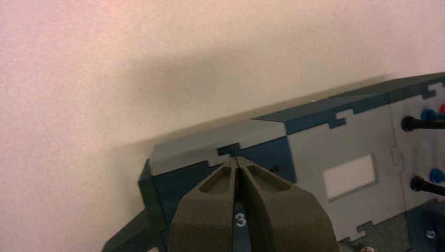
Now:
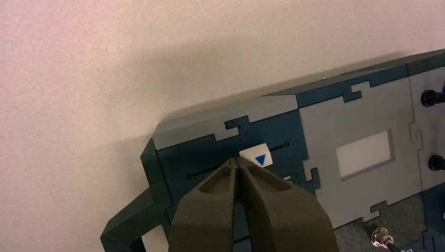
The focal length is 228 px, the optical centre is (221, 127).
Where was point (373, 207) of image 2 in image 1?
[359, 227]
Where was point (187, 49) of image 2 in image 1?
[183, 74]
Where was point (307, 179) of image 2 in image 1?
hidden
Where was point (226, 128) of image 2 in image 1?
[219, 154]
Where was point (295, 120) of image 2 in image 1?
[283, 146]
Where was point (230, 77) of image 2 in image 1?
[224, 100]
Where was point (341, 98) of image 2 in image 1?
[327, 124]
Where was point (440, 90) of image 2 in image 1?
[419, 116]
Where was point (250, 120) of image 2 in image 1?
[241, 147]
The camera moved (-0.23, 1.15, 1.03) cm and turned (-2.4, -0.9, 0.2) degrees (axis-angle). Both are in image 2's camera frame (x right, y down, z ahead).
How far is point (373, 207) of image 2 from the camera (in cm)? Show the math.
Match in image 1: (359, 227)
Lens distortion: small
Without the rotation = (359, 227) rotated by (2.4, 0.9, -0.2) degrees = (362, 216)
Parallax in x = 362 − 373 = -11 px
Pixels from centre = 362 − 221 = 141 px
Depth = (focal length × move right − pixels from centre × move ahead) ÷ parallax = (228 × (-0.23) − 141 × 1.03) ÷ (-11) = (-52.44 − 145.23) ÷ (-11) = -197.67 ÷ (-11) = 18.0 cm
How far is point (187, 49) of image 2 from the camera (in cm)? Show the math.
Match in image 1: (183, 74)
Lens distortion: small
Without the rotation = (183, 74) rotated by (2.4, 0.9, -0.2) degrees = (186, 64)
Parallax in y = 64 − 49 = 15 px
Pixels from centre = 64 − 127 = -63 px
Depth = (focal length × move down − pixels from centre × move ahead) ÷ parallax = (228 × 1.15 − (-63) × 1.03) ÷ 15 = (262.2 − (-64.89)) ÷ 15 = 327.09 ÷ 15 = 21.8 cm
